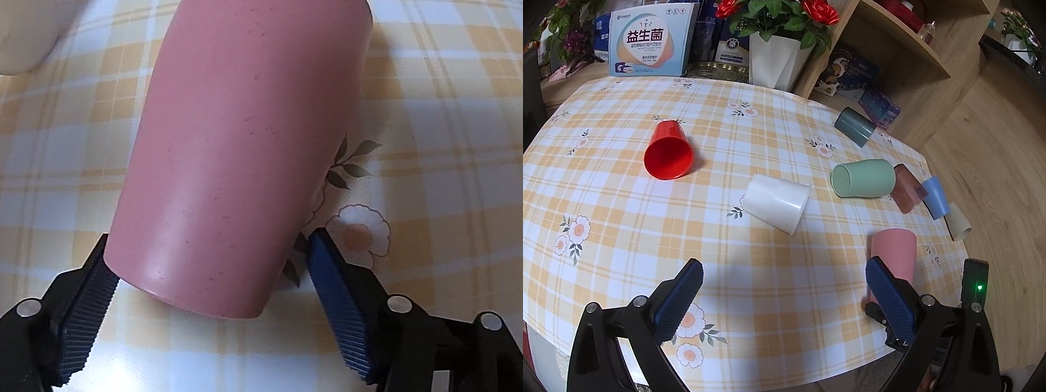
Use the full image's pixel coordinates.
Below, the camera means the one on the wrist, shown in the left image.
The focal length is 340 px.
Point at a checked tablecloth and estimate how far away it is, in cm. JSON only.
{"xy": [464, 149], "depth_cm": 12.1}
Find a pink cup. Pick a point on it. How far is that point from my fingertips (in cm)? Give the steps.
Where the fingertips would meet: pixel (215, 250), depth ≈ 12.9 cm
Pink cup: pixel (245, 132), depth ≈ 8.2 cm
Ahead = object depth - fingertip depth = 8.2 - 12.9 = -4.7 cm
Right of the fingertips ≈ 0.7 cm
Down from the fingertips ≈ -4.2 cm
Total distance = √(ahead² + right² + down²) = √((-4.7)² + 0.7² + (-4.2)²) = 6.3 cm
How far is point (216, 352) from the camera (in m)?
0.114
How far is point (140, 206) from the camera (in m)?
0.089
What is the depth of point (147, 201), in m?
0.088
